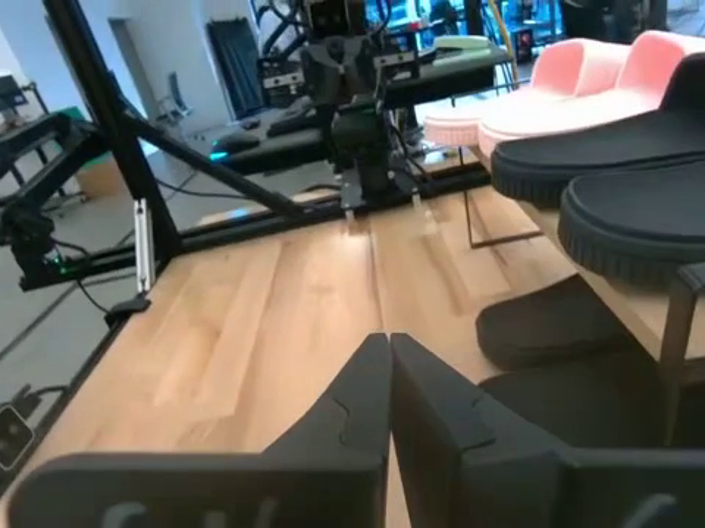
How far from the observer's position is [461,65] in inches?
37.53

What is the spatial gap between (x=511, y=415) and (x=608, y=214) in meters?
0.155

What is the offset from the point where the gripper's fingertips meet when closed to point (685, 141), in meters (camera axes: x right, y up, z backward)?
(0.172, 0.086, -0.151)

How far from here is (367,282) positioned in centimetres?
56.7

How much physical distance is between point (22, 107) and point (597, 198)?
19.086 ft

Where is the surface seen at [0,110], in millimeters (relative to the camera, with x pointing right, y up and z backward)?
(-3417, 1491, -4606)

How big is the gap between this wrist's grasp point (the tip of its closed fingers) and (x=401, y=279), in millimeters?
450

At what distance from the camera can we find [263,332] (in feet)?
1.721

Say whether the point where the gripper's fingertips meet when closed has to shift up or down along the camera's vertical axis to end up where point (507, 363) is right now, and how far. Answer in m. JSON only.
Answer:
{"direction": "down", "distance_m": 0.057}

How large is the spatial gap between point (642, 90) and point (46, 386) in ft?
2.016

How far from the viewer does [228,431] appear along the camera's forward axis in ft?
1.306

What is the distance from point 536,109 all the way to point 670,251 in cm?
23.8

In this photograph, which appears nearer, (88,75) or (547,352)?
(547,352)

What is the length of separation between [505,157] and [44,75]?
5.784m

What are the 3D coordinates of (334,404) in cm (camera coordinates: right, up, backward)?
(-0.3, -2.1, -7.1)

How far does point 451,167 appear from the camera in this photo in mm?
775

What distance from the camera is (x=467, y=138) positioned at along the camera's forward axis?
0.419 m

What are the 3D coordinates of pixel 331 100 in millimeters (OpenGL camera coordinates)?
(-23, 180, -527)

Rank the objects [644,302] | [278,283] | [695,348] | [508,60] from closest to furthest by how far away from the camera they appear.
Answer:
[695,348] → [644,302] → [278,283] → [508,60]

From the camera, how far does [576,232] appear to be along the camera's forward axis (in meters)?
0.201

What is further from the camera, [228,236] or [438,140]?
[228,236]

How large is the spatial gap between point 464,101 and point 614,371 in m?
0.789

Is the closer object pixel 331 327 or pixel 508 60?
pixel 331 327

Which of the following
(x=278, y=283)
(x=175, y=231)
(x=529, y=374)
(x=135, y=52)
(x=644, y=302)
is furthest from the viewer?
(x=135, y=52)

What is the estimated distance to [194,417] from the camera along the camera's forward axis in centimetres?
42.3

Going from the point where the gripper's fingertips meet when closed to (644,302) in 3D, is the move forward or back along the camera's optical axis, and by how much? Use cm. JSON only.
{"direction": "forward", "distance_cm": 8.1}

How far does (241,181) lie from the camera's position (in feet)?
2.487
